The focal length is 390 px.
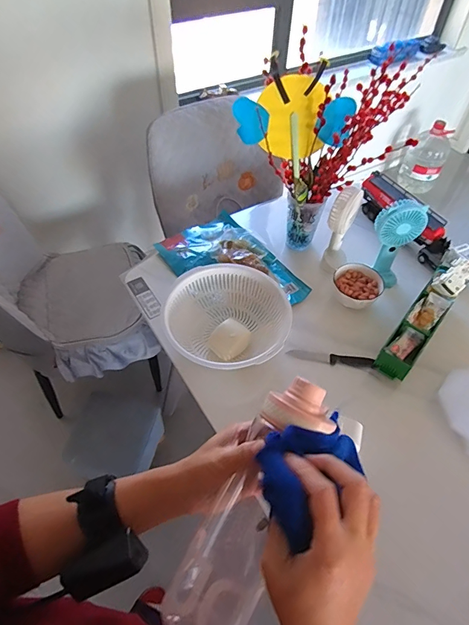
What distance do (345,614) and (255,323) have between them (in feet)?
1.998

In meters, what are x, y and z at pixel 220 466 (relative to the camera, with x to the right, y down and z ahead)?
(-0.013, 0.137, 0.349)

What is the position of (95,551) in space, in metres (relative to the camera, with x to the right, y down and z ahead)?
(-0.122, 0.209, 0.343)

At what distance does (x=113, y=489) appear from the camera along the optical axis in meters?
0.372

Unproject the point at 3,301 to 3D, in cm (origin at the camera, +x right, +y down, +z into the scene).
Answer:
(-58.8, -2.8, 99.8)

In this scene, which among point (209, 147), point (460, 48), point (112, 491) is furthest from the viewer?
point (460, 48)

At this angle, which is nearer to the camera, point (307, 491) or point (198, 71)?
point (307, 491)

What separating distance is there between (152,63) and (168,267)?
33.34 inches

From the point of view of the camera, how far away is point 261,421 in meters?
0.366

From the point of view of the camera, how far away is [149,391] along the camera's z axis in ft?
4.592

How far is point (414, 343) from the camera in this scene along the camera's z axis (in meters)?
0.794

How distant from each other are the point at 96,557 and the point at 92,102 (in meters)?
1.408

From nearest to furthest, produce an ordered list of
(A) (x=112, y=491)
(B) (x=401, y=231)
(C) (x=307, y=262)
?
(A) (x=112, y=491), (B) (x=401, y=231), (C) (x=307, y=262)

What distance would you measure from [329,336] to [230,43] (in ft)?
4.402

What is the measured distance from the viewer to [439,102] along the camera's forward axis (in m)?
2.201

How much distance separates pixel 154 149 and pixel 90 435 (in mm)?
914

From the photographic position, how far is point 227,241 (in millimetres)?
972

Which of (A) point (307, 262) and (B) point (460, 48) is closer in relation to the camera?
(A) point (307, 262)

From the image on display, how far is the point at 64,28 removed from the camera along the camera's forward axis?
113.3 centimetres

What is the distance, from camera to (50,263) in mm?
1312

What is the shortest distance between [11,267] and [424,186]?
6.943 ft

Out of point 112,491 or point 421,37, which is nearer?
point 112,491

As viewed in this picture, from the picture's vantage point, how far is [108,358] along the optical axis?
47.09 inches
